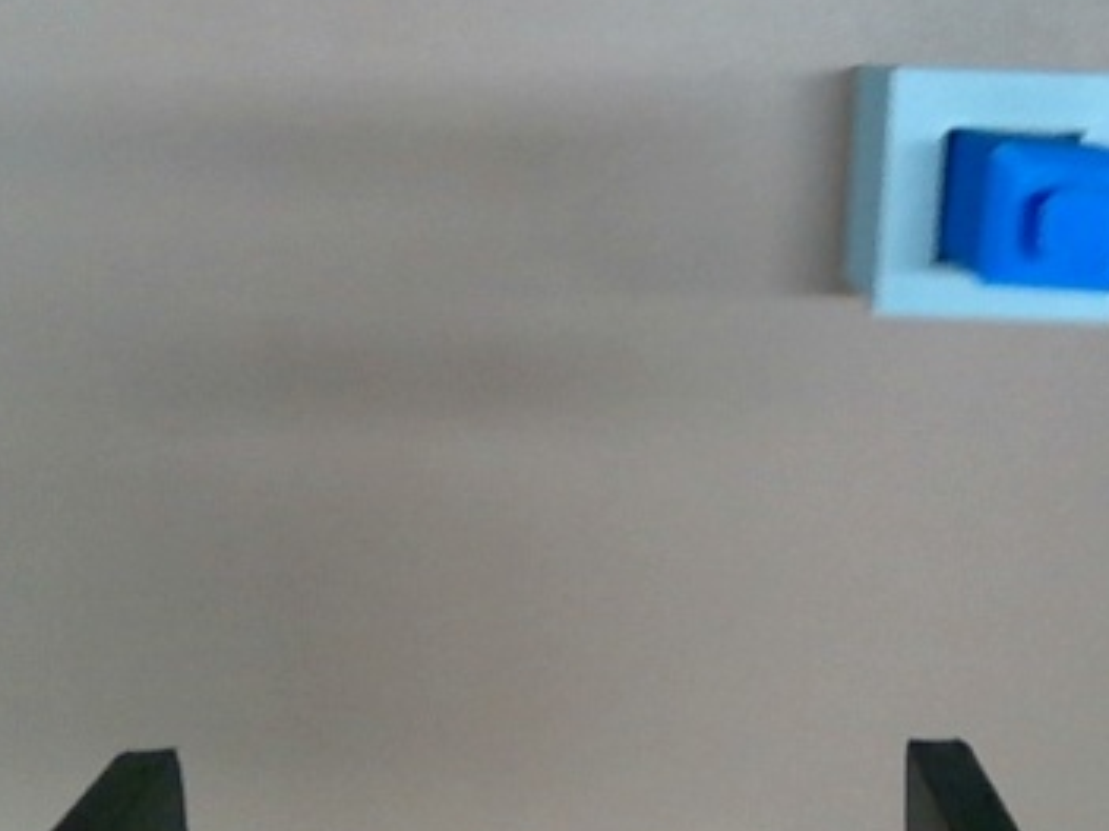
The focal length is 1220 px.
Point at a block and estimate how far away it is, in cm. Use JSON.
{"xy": [1031, 150], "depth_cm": 39.2}
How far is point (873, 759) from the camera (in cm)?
57.8
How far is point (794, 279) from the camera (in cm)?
52.9
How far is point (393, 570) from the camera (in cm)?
56.3
